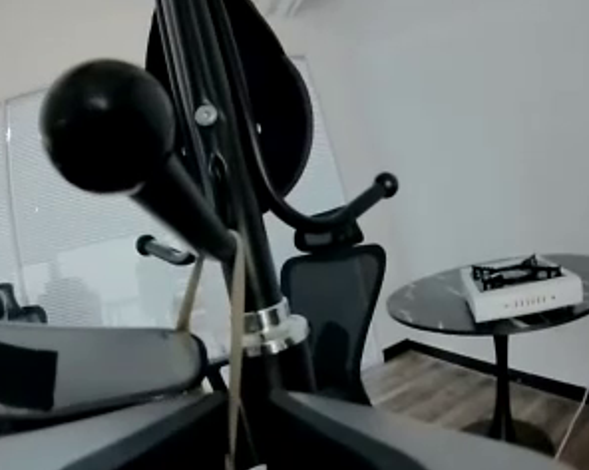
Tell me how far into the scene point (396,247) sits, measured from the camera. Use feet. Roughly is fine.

7 ft.

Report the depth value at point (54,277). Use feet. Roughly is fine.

5 ft.

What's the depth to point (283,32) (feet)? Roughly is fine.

7 ft.

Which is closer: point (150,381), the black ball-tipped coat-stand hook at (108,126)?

The black ball-tipped coat-stand hook at (108,126).

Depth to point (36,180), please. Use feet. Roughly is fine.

5 ft.

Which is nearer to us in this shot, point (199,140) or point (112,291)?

Point (199,140).

